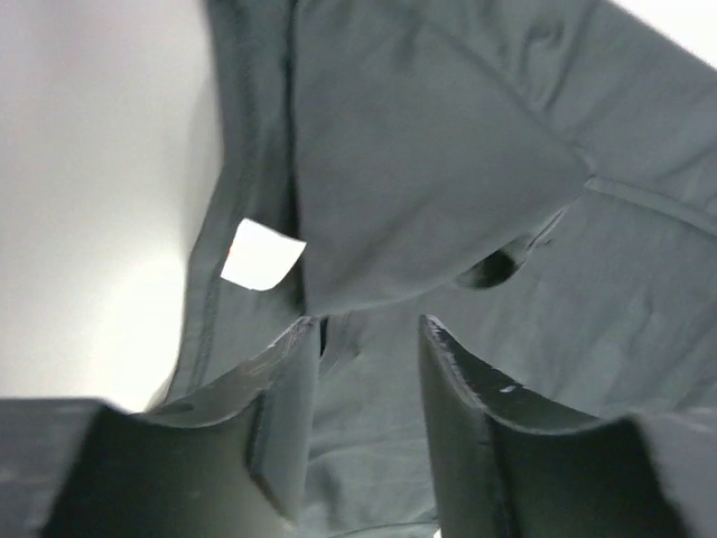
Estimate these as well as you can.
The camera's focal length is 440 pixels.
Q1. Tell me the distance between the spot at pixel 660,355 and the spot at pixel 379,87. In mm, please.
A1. approx 365 millimetres

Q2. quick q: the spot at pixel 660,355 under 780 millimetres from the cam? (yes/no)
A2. Yes

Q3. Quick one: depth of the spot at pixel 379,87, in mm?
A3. It's roughly 180 millimetres from the lens.

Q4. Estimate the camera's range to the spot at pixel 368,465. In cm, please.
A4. I'd estimate 28.1 centimetres.

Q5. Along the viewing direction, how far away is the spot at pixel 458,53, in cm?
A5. 18.8 centimetres.

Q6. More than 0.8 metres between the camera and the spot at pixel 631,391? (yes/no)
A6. No

